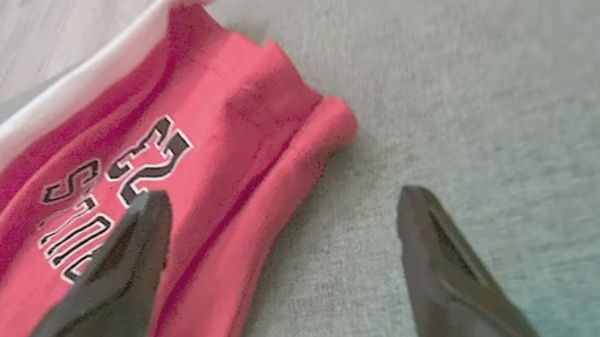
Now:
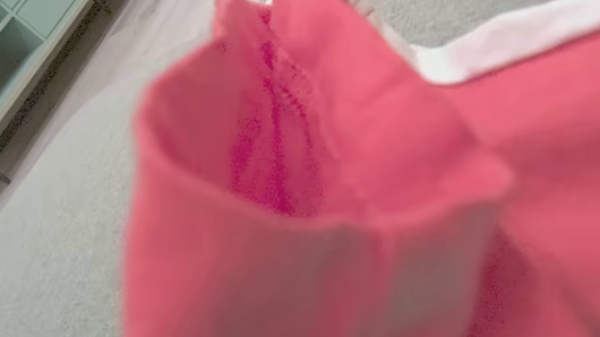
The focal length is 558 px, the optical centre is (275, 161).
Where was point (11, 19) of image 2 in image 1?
out of view
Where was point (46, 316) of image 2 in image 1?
out of view
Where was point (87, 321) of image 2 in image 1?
out of view
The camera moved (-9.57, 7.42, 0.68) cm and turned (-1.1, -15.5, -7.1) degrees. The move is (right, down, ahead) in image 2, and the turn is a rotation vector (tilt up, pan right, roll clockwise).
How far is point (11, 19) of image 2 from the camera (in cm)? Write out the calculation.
Same point in image 1: out of view, so can't triangulate
Estimated depth ≈ 198.6 cm
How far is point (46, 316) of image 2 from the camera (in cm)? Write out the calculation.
Same point in image 1: out of view, so can't triangulate
Estimated depth ≈ 30.0 cm
